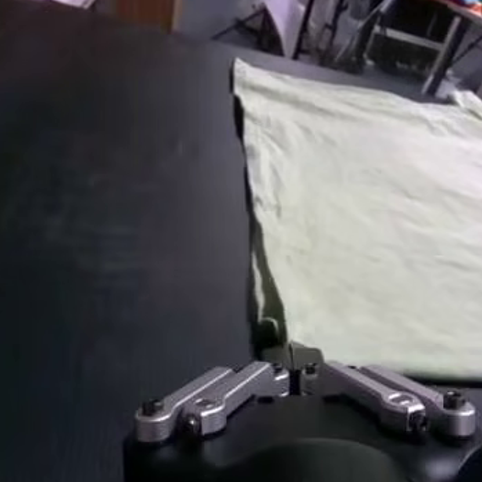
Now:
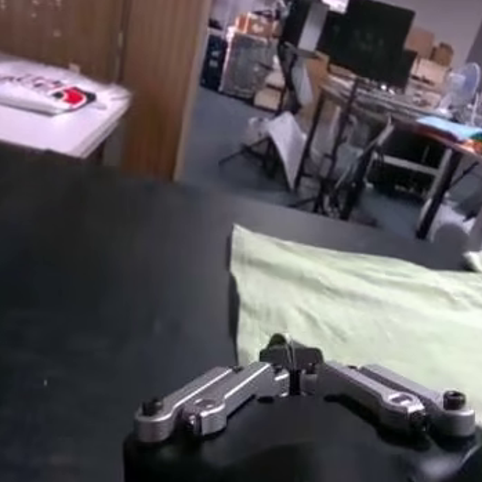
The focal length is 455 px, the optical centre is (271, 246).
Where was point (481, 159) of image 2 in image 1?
out of view
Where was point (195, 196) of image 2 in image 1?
[197, 45]
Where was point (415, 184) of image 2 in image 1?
[417, 61]
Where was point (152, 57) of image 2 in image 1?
out of view
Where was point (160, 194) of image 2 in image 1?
[163, 41]
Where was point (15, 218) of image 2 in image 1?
[31, 58]
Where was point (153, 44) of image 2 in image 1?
out of view
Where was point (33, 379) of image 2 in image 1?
[78, 176]
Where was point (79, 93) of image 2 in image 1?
out of view
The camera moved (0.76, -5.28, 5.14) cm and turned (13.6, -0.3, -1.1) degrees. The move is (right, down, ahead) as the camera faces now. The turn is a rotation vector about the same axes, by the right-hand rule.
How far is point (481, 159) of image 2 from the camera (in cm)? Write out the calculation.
In image 1: out of view, so can't triangulate
Depth by eye ≈ 167.9 cm
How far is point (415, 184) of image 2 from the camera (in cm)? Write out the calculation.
In image 1: (417, 61)
Lens distortion: small
Without the rotation = (417, 61) rotated by (-13.6, 0.3, 1.1) degrees = (413, 180)
Disparity in y = 180 − 184 = -4 px, too small to triangulate
Depth by eye ≈ 417.3 cm
